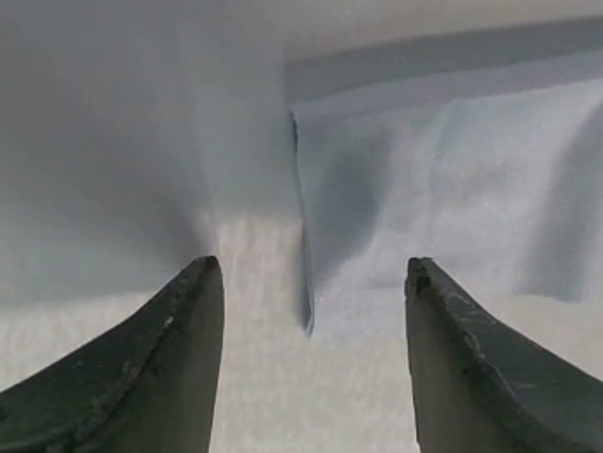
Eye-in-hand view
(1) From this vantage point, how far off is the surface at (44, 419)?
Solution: ~0.073 meters
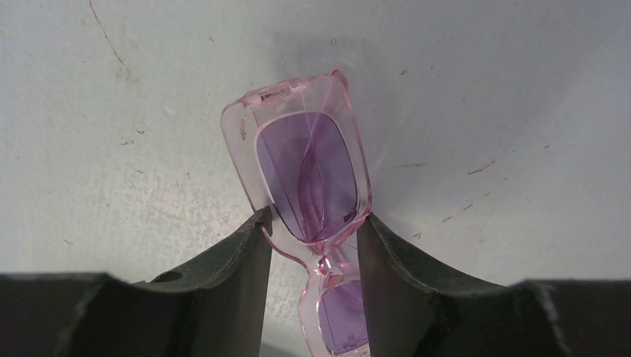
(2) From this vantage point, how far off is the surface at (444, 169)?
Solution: ~0.139 meters
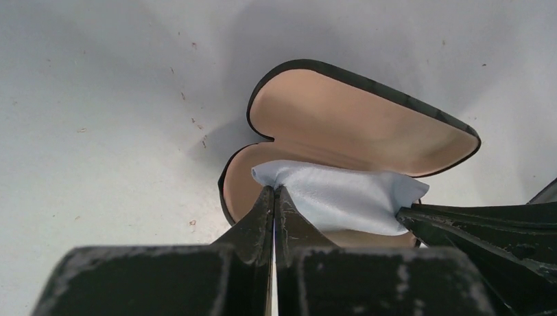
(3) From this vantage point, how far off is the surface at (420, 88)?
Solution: ~0.216 meters
